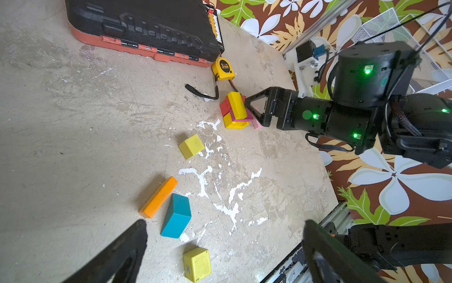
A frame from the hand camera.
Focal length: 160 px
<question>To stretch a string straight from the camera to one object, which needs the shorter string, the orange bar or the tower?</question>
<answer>the orange bar</answer>
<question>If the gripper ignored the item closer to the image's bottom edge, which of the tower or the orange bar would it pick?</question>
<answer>the tower</answer>
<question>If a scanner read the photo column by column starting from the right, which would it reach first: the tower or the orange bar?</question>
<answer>the tower</answer>
